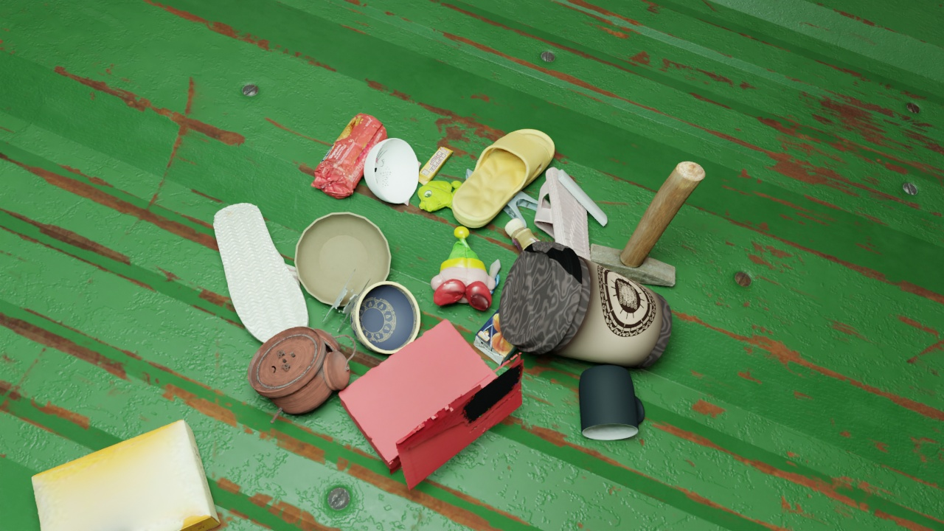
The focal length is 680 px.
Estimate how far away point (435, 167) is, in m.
1.258
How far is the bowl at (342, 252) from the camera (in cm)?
110.8
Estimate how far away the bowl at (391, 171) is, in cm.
120.6
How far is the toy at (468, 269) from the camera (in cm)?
112.9
